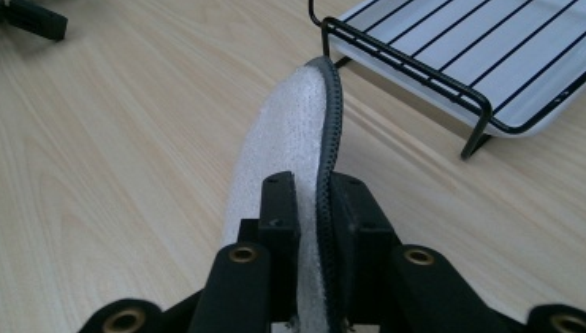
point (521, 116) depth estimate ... 18.0 centimeters
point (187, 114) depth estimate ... 23.5 centimeters
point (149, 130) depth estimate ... 23.0 centimeters
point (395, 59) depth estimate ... 19.3 centimeters
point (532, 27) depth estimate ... 23.8 centimeters
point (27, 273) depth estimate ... 18.1 centimeters
